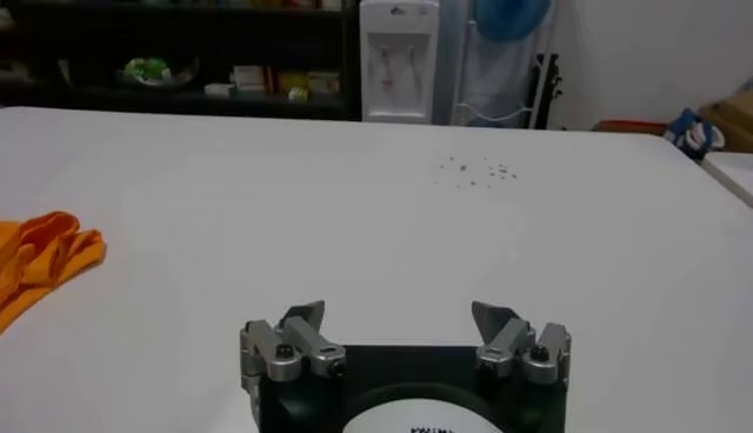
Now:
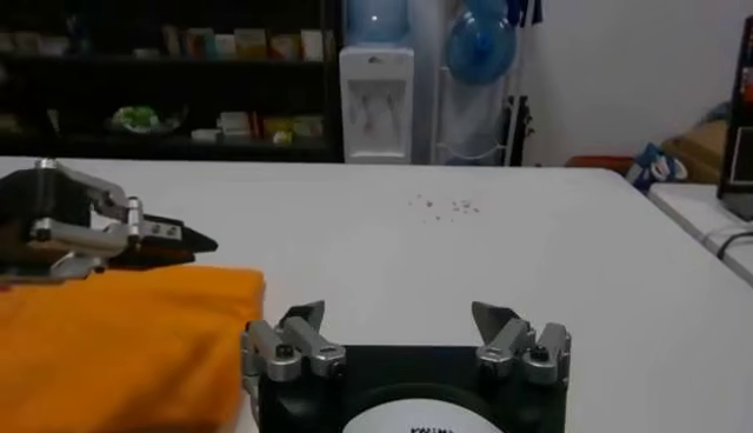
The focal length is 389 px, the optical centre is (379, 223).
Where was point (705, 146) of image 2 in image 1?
[746, 112]
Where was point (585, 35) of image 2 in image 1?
out of view
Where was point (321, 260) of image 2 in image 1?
[347, 229]
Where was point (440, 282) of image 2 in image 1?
[476, 258]
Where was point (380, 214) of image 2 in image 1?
[409, 180]
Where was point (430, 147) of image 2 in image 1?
[451, 108]
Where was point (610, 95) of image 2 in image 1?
[648, 55]
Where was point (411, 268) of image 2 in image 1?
[443, 241]
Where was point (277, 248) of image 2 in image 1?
[299, 215]
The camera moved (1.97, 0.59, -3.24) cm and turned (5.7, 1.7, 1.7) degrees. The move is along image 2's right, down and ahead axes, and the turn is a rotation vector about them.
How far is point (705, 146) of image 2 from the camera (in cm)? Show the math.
Match in image 1: (746, 112)
Lens distortion: small
Without the rotation = (746, 112) rotated by (-5.7, -1.7, -1.7) degrees = (714, 145)
Disparity in x = 714 - 705 = 9 px, too small to triangulate
Depth ≈ 157.4 cm
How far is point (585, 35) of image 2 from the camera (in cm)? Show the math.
Match in image 1: out of view, so can't triangulate
Depth ≈ 175.5 cm
